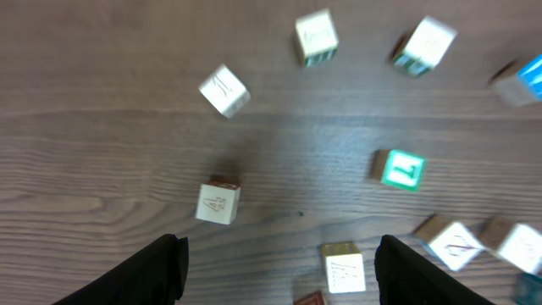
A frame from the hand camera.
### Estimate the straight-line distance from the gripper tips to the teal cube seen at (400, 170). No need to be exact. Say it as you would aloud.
Seventeen centimetres.

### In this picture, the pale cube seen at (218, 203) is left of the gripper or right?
Left.

